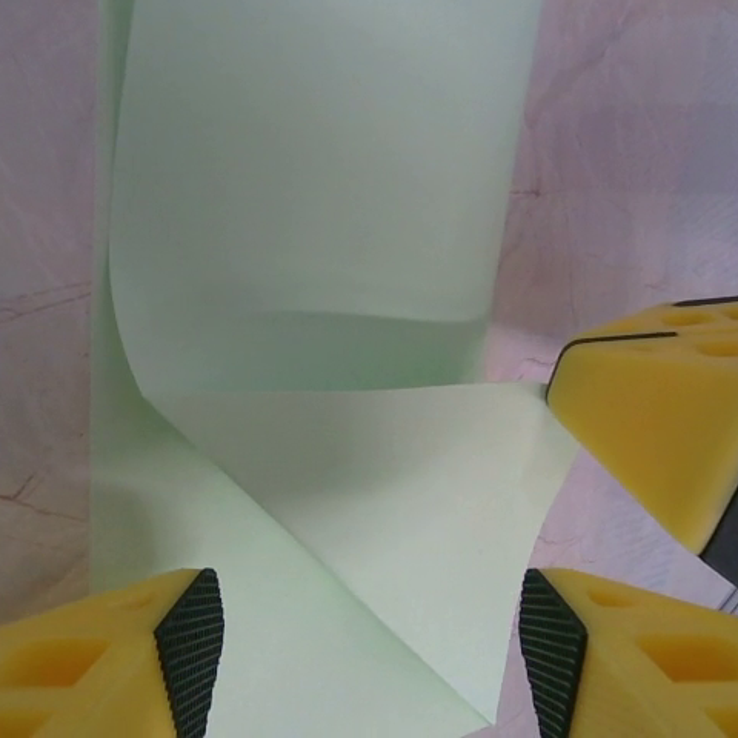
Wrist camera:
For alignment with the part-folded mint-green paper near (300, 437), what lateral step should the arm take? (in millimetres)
left 12 mm

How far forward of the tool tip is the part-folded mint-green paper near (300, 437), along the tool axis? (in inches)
~0.9 in

